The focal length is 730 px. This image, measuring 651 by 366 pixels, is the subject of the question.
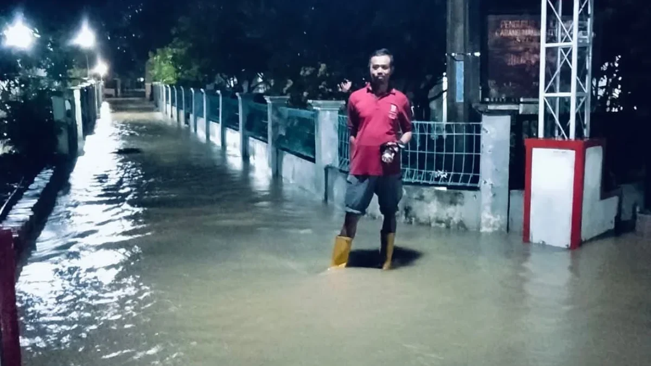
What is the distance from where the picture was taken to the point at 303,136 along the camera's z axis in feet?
37.2

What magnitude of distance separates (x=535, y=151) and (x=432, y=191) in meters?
1.32

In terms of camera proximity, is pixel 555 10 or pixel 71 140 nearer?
pixel 555 10

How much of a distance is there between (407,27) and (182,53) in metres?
12.9

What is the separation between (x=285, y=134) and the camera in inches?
491

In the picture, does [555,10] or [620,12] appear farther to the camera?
[620,12]

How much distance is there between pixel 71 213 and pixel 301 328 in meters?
5.13

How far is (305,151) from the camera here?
37.0 ft

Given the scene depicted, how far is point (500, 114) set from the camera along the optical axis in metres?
7.56

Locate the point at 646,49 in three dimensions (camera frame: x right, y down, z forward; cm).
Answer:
(362, -150, 816)

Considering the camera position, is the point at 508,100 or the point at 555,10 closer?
the point at 555,10

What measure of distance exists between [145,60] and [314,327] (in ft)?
101

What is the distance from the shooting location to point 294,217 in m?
8.81

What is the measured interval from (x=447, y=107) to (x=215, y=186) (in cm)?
413

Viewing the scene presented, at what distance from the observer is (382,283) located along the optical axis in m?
5.98

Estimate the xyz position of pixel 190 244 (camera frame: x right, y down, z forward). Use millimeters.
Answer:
(-1386, 633, 7434)

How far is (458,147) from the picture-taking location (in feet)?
26.6

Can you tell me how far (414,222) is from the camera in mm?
8266

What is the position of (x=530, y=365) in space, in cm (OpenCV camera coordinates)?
(121, 108, 429)

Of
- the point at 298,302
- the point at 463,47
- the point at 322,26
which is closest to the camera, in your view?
the point at 298,302

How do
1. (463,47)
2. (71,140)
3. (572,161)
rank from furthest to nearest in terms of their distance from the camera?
(71,140) > (463,47) > (572,161)

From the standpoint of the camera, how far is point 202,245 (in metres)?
7.38

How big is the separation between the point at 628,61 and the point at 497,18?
68.7 inches
